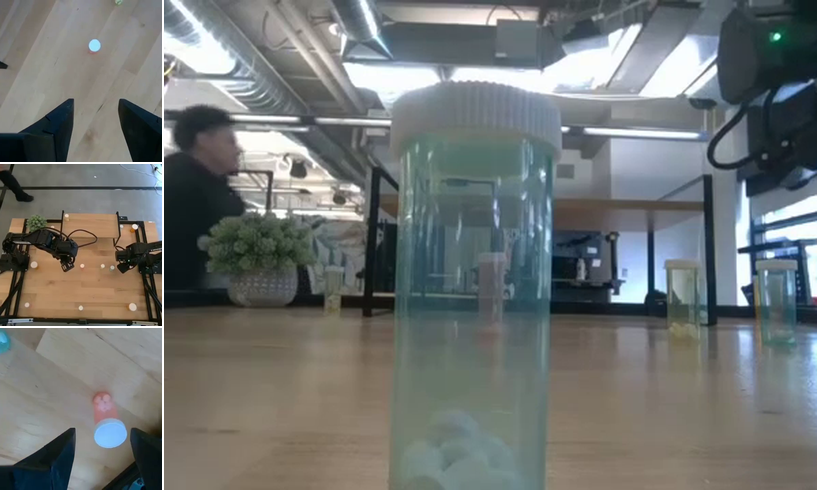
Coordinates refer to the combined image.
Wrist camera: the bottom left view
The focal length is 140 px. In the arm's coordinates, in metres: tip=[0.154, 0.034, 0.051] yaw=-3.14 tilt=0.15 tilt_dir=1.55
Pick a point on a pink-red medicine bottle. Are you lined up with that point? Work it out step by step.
Pink-red medicine bottle: at (103, 413)
Where the gripper would land: (105, 429)
Error right in the picture ≈ 0.000 m
Error up in the picture ≈ 0.001 m
Picture right, in the arm's axes = (cos(yaw), sin(yaw)) = (cos(-3.14), sin(-3.14)) = (-1.000, -0.002)
Picture up, in the arm's axes = (-sin(yaw), cos(yaw)) = (0.002, -1.000)
Move = error right * picture right + error up * picture up = 0.000 * (-1.000, -0.002) + 0.001 * (0.002, -1.000) = (0.000, -0.001) m
New position = tip + move = (0.154, 0.034) + (0.000, -0.001) = (0.154, 0.033) m
Length of the move = sqrt(0.000^2 + (-0.001)^2) = 0.001 m
Lined up (within 0.02 m)? 0.001 < 0.02, so yes
